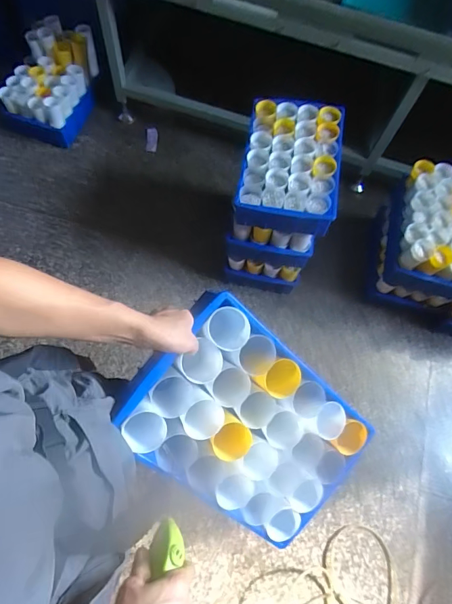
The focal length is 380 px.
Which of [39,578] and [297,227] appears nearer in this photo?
[39,578]

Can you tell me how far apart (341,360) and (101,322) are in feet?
3.68

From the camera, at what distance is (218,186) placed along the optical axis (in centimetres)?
161.3

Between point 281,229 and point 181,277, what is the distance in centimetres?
50.7

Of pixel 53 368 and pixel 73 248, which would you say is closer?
pixel 53 368

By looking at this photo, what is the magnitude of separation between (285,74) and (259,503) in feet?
4.37

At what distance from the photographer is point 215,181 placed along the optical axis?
1613 millimetres

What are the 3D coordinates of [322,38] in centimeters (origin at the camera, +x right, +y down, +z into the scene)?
(27.8, -75.6, 114.4)

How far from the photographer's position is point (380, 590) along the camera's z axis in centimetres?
108.4

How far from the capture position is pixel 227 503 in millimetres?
597

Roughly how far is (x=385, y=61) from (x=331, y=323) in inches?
32.34

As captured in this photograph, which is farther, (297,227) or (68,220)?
(68,220)

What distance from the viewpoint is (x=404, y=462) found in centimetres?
121.9

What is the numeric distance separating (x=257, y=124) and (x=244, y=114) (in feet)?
1.61

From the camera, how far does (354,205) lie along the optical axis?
5.227ft

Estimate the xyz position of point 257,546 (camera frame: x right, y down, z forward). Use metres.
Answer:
(0.095, 0.735, 1.104)

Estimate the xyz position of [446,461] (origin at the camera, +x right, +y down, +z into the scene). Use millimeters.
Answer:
(720, 522, 1225)

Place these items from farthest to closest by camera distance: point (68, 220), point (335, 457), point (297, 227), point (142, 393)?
1. point (68, 220)
2. point (297, 227)
3. point (335, 457)
4. point (142, 393)

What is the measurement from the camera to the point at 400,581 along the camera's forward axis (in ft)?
3.60

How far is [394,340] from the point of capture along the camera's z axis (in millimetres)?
1383

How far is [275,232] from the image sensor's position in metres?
1.14

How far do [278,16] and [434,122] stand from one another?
594 millimetres

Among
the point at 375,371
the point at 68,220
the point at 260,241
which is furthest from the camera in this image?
the point at 68,220
